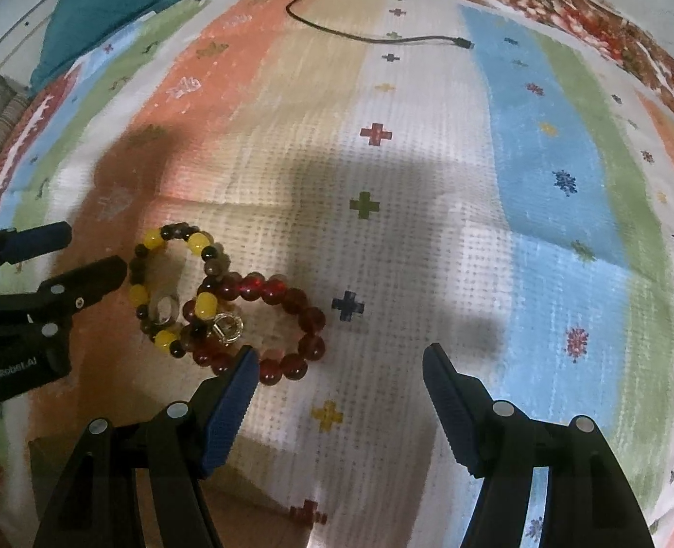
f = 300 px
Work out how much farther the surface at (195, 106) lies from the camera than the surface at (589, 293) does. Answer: ~7 cm
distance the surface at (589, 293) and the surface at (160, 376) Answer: ~26 cm
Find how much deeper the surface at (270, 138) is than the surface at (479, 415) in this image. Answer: ~11 cm
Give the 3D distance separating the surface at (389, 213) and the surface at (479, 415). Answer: ~12 cm
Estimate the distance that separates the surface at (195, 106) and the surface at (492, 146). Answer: ~24 cm
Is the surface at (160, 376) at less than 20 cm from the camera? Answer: yes
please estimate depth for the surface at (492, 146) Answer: ~17 cm
